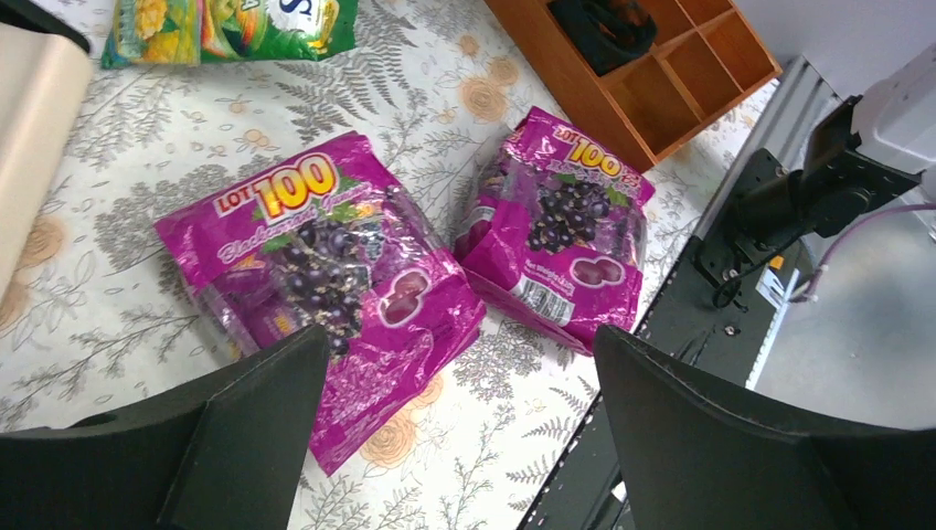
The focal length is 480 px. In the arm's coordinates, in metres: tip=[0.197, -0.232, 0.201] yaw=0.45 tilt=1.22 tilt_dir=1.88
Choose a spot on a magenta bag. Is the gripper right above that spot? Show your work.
Magenta bag: pixel (320, 276)
Where the gripper would land: (380, 372)
Gap right in the picture ≈ -0.037 m
Gap up in the picture ≈ 0.050 m
Picture right, in the arm's axes = (cos(yaw), sin(yaw)) = (cos(0.45), sin(0.45)) = (0.900, 0.435)
Picture up, in the arm's axes = (-sin(yaw), cos(yaw)) = (-0.435, 0.900)
Move = gap right × picture right + gap up × picture up = -0.037 × (0.900, 0.435) + 0.050 × (-0.435, 0.900) = (-0.055, 0.029) m
Goal = tip + move = (0.197, -0.232) + (-0.055, 0.029) = (0.142, -0.203) m
Distance to move = √((-0.055)² + 0.029²) = 0.062 m
Lined up (within 0.02 m)? 0.062 ≥ 0.02, so no
